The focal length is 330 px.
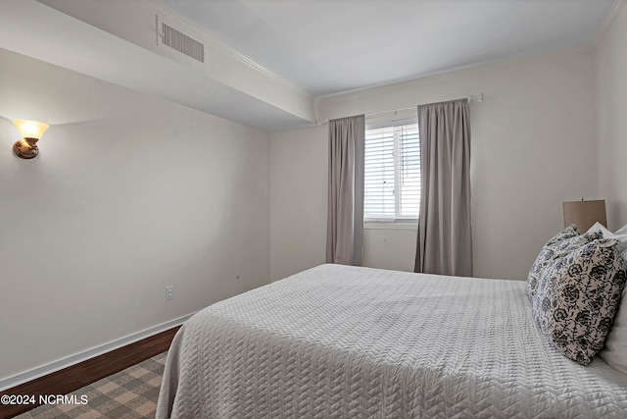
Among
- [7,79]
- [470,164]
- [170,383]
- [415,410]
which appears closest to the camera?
[415,410]

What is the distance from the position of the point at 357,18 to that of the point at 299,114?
157 centimetres

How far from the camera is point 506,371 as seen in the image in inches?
42.6

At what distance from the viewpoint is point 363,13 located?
2.40 meters

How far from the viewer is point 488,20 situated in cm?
251

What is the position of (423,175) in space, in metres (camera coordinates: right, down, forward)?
(1.18, -0.37, 3.55)

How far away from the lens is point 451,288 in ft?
6.98

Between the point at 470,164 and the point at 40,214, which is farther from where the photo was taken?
the point at 470,164

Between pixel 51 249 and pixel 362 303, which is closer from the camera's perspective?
pixel 362 303

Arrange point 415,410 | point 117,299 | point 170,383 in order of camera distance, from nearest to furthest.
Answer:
point 415,410
point 170,383
point 117,299

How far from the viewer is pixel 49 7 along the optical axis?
1.80 meters

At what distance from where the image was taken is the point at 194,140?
357 centimetres

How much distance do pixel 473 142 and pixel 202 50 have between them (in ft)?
8.82

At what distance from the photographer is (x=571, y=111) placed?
118 inches

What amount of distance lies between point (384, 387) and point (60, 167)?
106 inches

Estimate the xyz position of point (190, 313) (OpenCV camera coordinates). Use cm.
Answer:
(-131, 110, 354)

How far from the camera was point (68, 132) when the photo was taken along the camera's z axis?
8.29 ft

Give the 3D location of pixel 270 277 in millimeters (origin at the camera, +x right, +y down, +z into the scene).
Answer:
(-601, 953, 4688)

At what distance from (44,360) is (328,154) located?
3280 millimetres

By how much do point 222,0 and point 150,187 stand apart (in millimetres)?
1754

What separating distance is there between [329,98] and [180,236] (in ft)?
7.97

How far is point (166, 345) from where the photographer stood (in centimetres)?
285

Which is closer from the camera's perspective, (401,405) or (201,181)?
(401,405)
